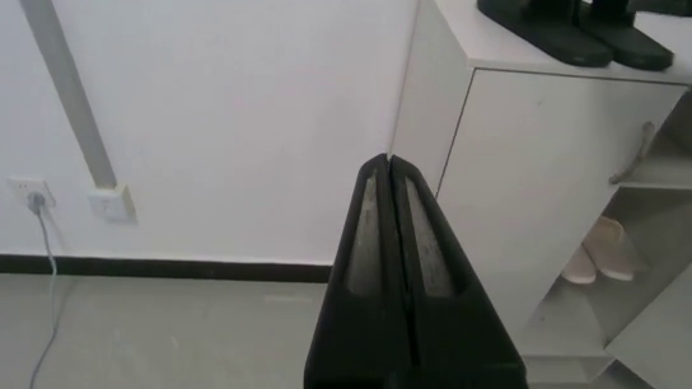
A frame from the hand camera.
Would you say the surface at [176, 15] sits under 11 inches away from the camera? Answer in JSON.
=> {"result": false}
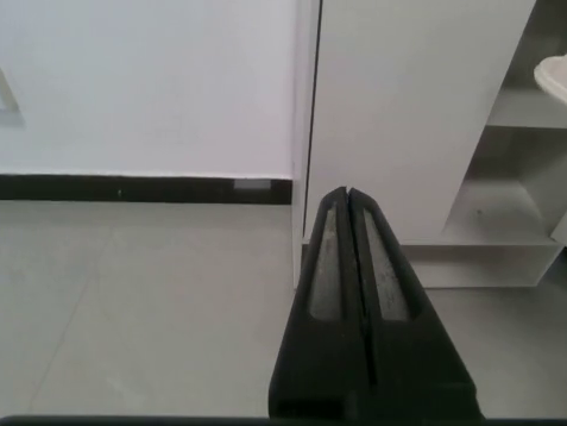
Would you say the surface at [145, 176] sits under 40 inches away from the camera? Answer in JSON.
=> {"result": true}
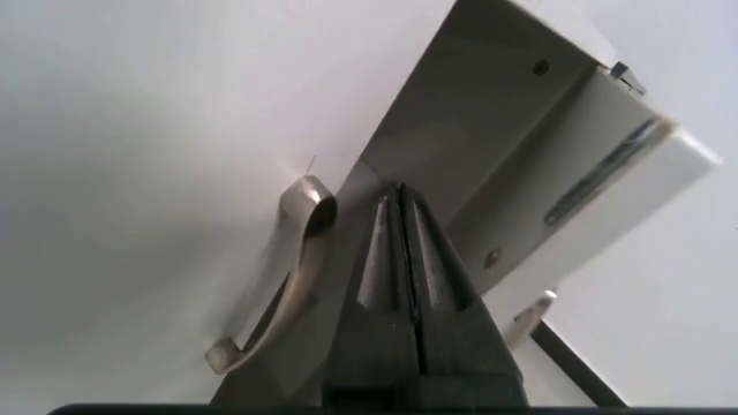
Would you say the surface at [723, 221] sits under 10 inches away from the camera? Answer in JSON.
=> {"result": false}
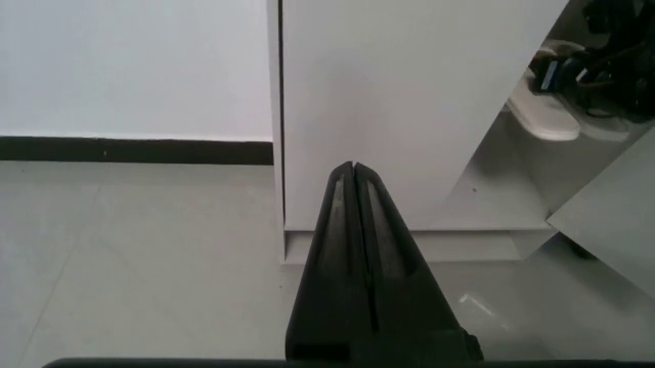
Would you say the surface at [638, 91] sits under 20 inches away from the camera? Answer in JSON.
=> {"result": true}
